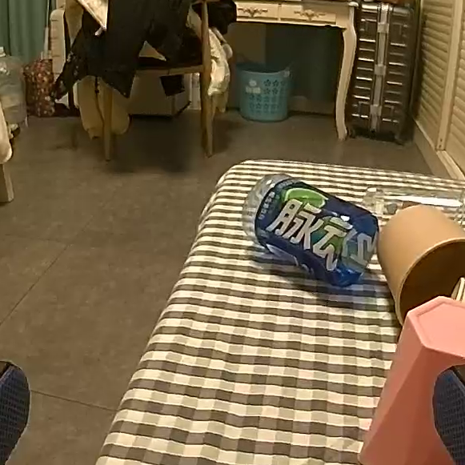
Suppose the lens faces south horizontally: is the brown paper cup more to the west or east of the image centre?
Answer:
west
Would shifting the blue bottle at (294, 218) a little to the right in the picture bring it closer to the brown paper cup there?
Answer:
yes
